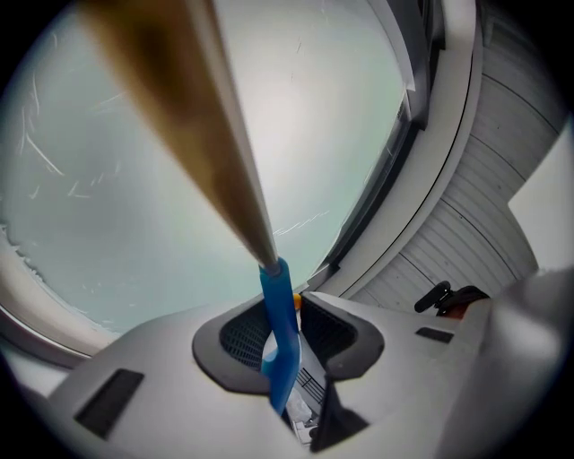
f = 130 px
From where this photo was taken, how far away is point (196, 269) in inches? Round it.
12 inches
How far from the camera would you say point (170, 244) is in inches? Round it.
9 inches
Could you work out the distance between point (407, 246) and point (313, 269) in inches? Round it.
43 inches
